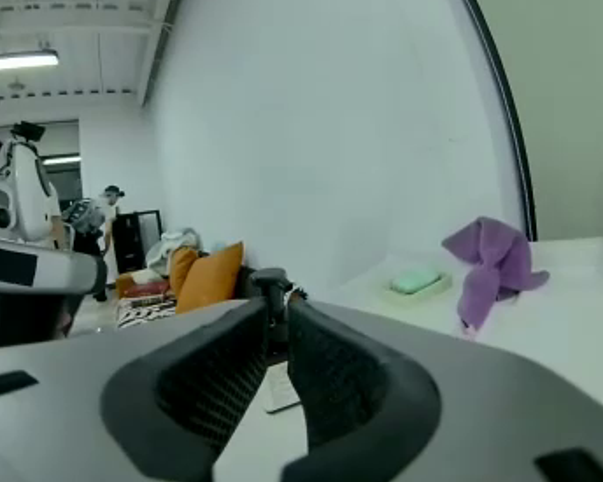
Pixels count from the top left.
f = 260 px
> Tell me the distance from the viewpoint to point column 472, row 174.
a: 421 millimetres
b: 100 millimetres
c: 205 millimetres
a: 421 millimetres
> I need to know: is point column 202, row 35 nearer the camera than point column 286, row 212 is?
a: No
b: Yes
a: No
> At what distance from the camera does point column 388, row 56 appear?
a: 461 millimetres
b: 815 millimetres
a: 461 millimetres
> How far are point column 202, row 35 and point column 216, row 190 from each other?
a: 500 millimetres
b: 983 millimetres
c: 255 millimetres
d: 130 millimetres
b: 983 millimetres
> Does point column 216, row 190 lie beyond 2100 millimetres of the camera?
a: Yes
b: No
b: No
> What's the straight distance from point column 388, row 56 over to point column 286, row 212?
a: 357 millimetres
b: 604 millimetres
b: 604 millimetres
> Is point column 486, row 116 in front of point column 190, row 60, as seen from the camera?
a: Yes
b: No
a: Yes
